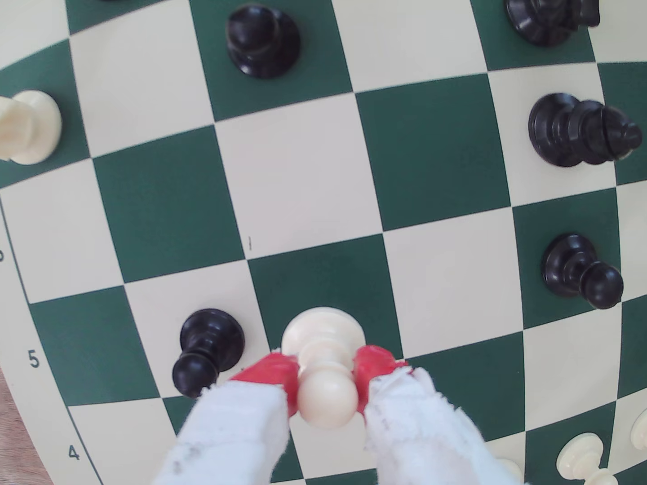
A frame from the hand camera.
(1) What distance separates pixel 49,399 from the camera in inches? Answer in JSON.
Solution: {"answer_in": 6.3}
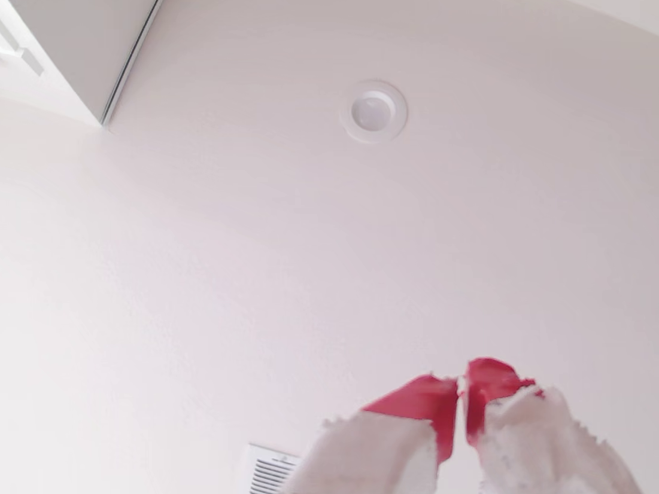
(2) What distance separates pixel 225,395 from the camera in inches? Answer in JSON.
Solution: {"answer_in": 34.0}
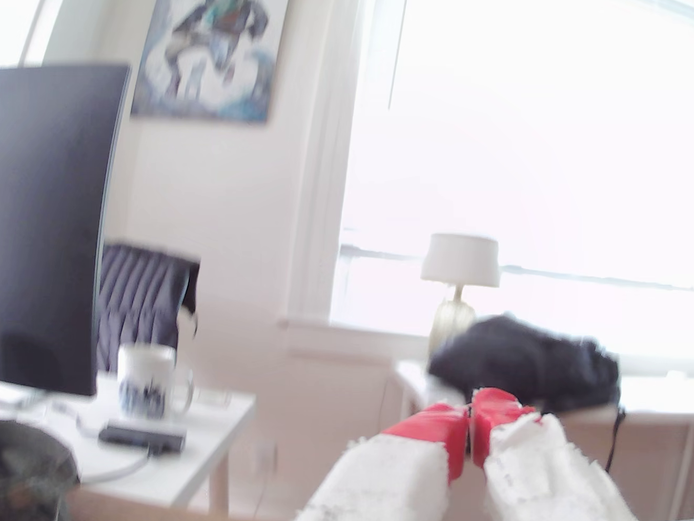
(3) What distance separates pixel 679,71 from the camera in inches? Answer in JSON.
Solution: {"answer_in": 82.2}
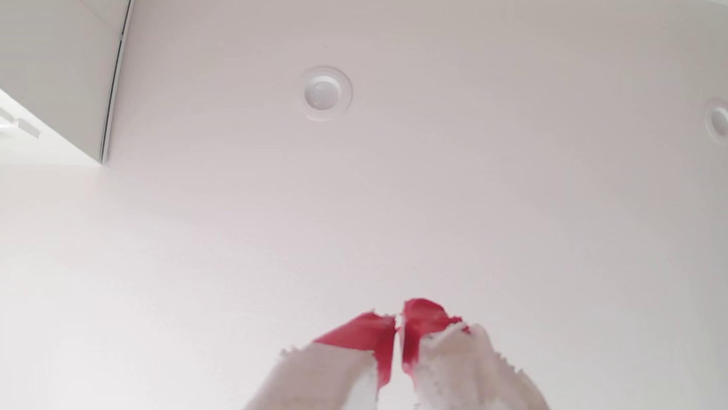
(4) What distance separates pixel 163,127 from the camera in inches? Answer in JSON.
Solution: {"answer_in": 36.3}
